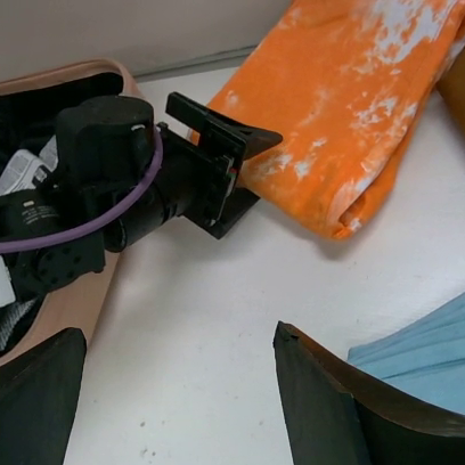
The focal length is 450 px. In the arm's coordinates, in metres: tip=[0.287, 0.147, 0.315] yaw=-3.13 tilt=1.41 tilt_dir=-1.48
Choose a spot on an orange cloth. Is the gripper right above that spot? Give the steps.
Orange cloth: pixel (341, 79)
Spot straight below the gripper: (344, 453)
Gap right in the picture: about 0.070 m
Gap up in the picture: about 0.353 m
Picture right, in the arm's axes = (cos(yaw), sin(yaw)) = (cos(-3.13), sin(-3.13)) = (-1.000, -0.012)
Picture up, in the arm's axes = (-sin(yaw), cos(yaw)) = (0.012, -1.000)
Move = gap right * picture right + gap up * picture up = 0.070 * (-1.000, -0.012) + 0.353 * (0.012, -1.000) = (-0.066, -0.354) m
New position = tip + move = (0.287, 0.147) + (-0.066, -0.354) = (0.221, -0.207) m
Distance to move = sqrt((-0.066)^2 + (-0.354)^2) = 0.360 m
Lined up (within 0.02 m)? 0.360 >= 0.02, so no
